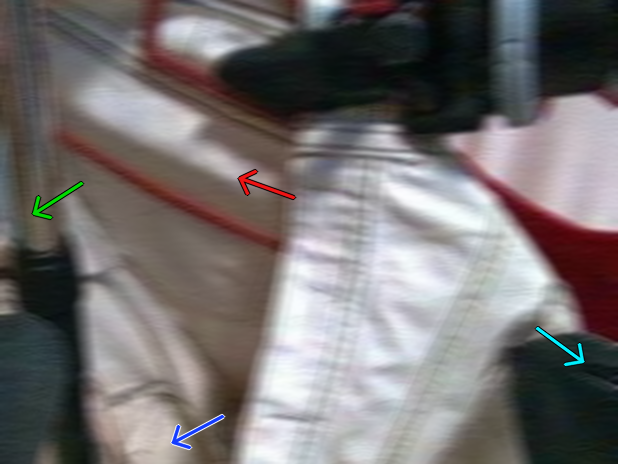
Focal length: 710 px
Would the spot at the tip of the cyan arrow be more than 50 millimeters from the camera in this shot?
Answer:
Yes
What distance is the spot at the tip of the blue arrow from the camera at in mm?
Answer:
Approximately 427 millimeters
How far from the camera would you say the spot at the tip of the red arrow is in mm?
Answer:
Approximately 330 millimeters
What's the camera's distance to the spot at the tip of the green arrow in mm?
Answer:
Approximately 289 millimeters
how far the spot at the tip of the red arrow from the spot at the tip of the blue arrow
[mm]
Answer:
Approximately 189 millimeters
